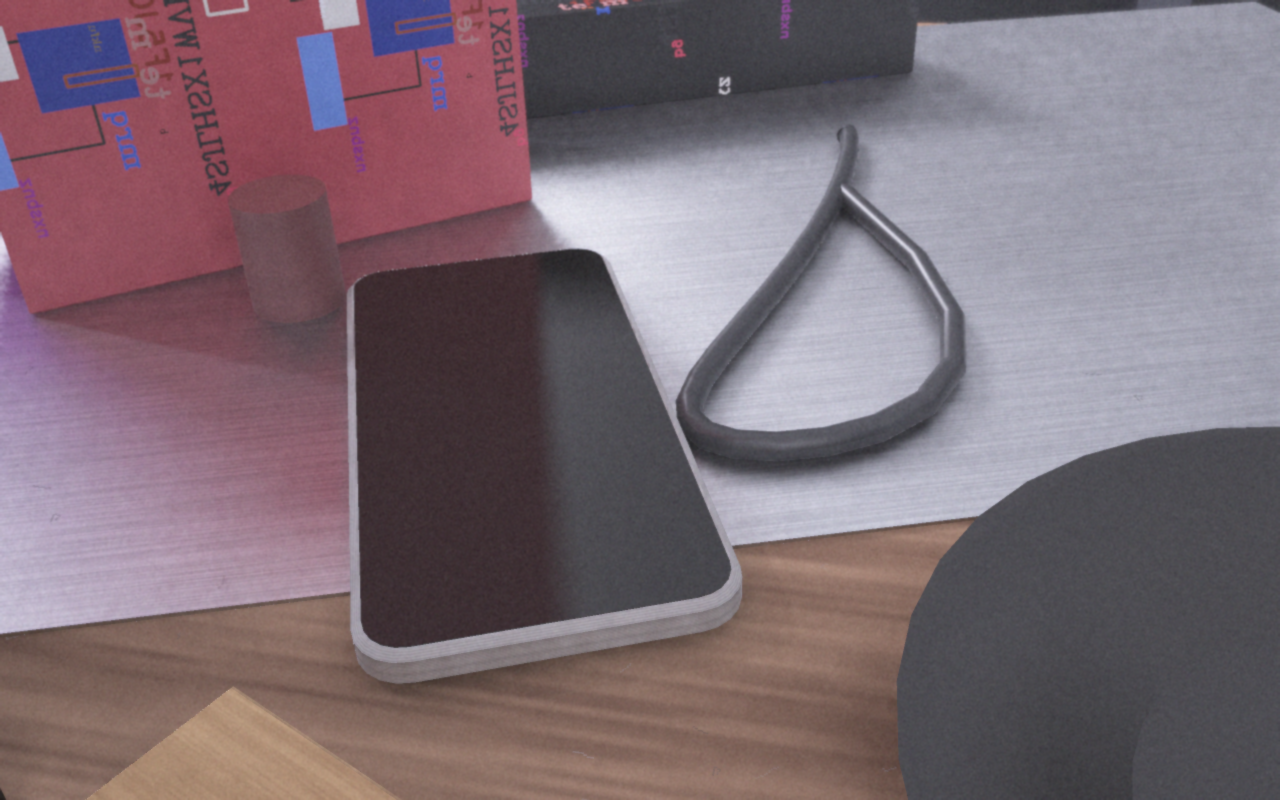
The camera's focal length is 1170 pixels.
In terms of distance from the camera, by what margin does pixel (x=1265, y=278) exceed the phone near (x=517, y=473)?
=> Around 77 millimetres.
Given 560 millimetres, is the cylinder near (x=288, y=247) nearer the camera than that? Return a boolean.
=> True
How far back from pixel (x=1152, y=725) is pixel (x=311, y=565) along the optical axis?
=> Around 42 millimetres.
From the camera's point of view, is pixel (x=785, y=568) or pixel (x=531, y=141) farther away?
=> Pixel (x=531, y=141).
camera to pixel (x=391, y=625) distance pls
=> Around 203 millimetres.
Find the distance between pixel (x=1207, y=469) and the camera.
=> Around 218 millimetres.
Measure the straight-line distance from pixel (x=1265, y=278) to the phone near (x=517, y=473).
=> Around 214 millimetres.
